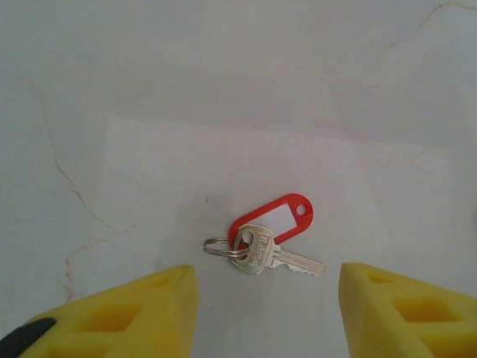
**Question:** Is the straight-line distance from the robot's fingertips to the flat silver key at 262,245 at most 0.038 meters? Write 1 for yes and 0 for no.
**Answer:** 0

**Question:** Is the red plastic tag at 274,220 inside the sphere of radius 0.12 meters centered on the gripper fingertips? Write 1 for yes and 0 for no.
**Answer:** 1

